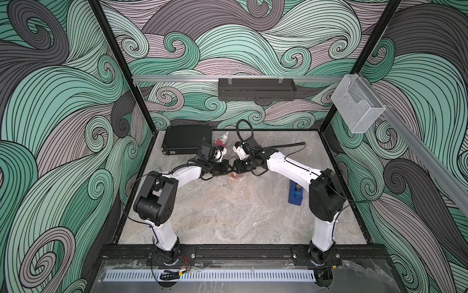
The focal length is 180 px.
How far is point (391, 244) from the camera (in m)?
0.747
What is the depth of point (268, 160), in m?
0.629
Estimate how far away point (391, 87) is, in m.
0.746
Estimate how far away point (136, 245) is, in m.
0.790
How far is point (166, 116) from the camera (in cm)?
119.5
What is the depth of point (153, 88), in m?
1.038
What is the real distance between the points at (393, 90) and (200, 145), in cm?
83.8
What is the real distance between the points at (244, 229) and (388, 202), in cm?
63.6
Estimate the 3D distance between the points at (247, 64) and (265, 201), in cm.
71.8
